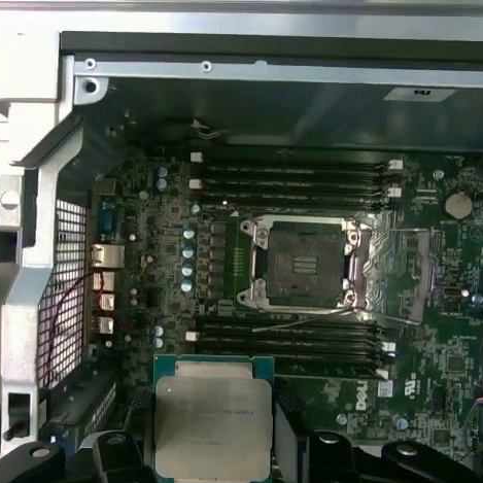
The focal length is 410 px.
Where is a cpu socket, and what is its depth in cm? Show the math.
Position in the image: (308, 257)
Opposite edges: (252, 262), (363, 267)
Size in the image = √((363 − 252)² + (267 − 262)²) = 111 px
Actual size ≈ 8.4 cm
Distance = focal length × actual size / size in the image = 410 × 8.4 / 111 = 31.0 cm
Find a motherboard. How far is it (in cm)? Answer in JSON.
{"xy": [338, 265], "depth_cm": 31.7}
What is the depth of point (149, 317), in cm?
32.8
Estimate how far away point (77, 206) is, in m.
0.275
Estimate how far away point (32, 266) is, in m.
0.192
